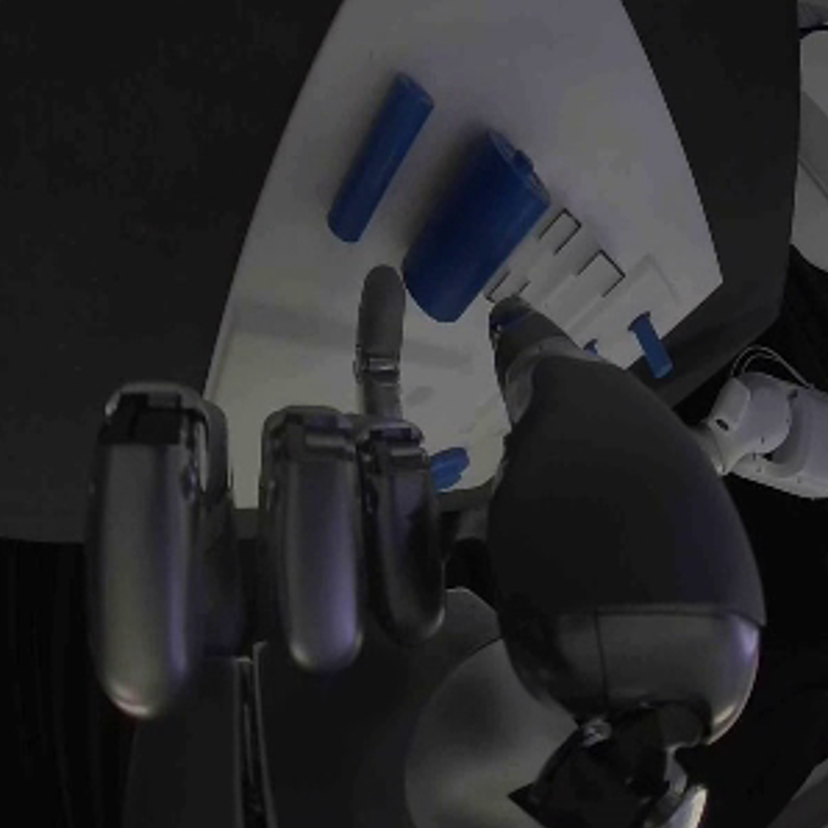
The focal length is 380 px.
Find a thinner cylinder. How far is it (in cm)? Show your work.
Pixel: (379, 159)
Edge pixels: (336, 234), (418, 83)
Span in the image = sqrt((418 - 336)^2 + (234 - 83)^2) = 172 px
True span: about 5.1 cm
Distance = focal length * true span / span in the image = 380 * 5.1 / 172 = 11.3 cm
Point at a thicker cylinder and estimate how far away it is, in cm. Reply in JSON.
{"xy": [476, 223], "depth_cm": 12.9}
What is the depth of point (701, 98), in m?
0.150
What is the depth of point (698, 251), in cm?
26.0
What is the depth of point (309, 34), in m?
0.091
